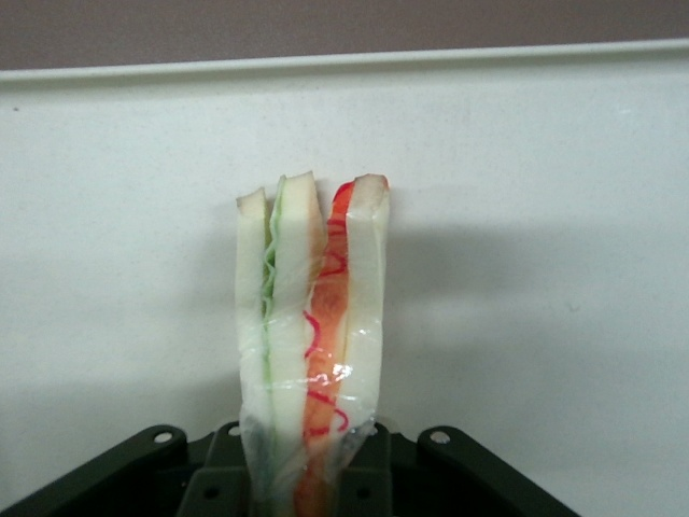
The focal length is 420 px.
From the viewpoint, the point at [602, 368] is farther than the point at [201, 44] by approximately 0.03 meters.
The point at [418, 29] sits 0.17 meters from the camera.
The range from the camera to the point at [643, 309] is 0.19 meters.
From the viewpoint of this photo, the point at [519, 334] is 0.19 meters away.
